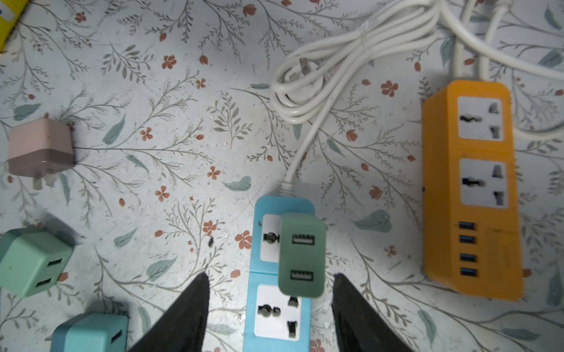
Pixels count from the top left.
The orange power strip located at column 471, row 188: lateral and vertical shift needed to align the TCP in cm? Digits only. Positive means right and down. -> 16, -1
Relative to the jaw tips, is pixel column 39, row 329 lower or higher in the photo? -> lower
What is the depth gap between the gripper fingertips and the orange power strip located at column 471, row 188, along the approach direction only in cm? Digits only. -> 7
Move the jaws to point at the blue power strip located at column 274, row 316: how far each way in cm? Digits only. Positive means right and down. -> 0, 7
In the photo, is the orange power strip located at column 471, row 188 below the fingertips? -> no
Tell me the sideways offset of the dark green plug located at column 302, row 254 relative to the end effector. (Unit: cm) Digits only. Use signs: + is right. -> 2
